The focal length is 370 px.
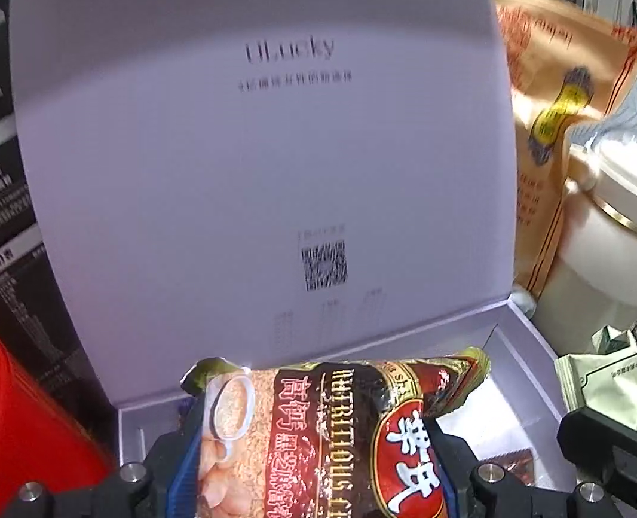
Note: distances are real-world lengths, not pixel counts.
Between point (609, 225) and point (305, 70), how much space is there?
17.9 cm

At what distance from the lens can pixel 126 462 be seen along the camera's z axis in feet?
0.412

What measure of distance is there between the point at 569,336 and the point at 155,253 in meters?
0.251

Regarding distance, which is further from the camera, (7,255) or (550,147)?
(550,147)

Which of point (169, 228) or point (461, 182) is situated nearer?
point (169, 228)

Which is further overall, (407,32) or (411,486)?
(407,32)

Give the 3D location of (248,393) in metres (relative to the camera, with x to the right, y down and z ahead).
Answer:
(-0.017, 0.032, 0.084)

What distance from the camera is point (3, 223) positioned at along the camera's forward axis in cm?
10.9

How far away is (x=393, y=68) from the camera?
136mm

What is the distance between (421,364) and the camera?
0.085 metres

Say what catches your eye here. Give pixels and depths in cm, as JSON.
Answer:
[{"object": "open lilac box", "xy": [519, 343], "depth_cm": 18.5}]

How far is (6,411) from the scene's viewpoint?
0.243 feet

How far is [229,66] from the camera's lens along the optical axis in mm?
119

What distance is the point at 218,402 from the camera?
8.5 cm

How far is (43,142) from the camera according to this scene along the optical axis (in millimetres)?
105

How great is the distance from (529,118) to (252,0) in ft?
0.491

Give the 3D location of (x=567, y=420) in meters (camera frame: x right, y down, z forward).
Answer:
(0.075, 0.045, 0.082)

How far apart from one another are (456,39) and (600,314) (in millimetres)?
182
